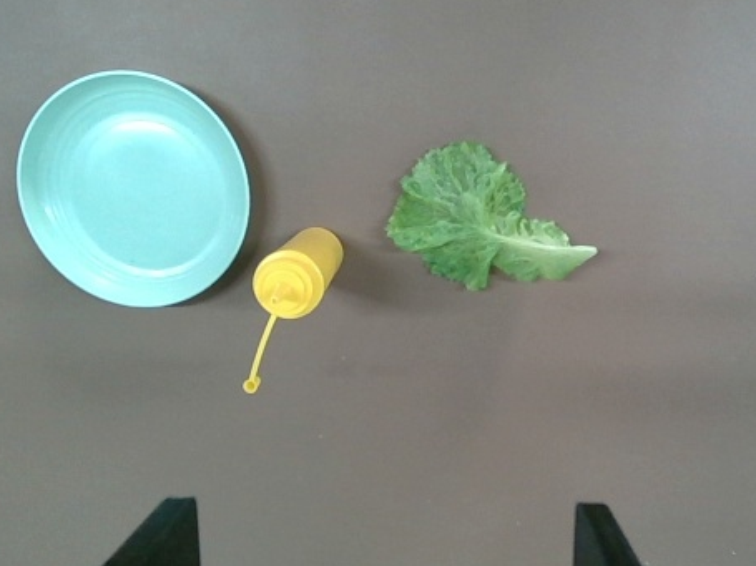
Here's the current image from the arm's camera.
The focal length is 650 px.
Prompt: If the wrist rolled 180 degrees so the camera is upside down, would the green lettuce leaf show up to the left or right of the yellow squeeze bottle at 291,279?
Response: Left

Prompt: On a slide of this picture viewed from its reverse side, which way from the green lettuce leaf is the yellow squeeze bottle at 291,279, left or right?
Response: Right

